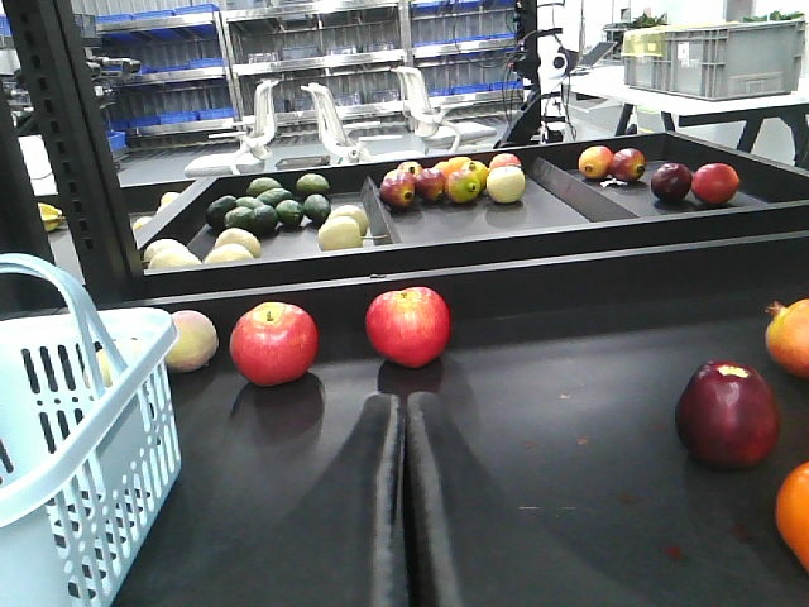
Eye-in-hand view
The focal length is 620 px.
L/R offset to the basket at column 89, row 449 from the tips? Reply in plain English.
To be in line with the basket at column 89, row 449, the fingertips should slide 18.7 cm to the left.
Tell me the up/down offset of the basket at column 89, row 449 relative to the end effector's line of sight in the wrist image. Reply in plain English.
The gripper's vertical error to the basket at column 89, row 449, expressed in its own frame, is 16.1 cm down.
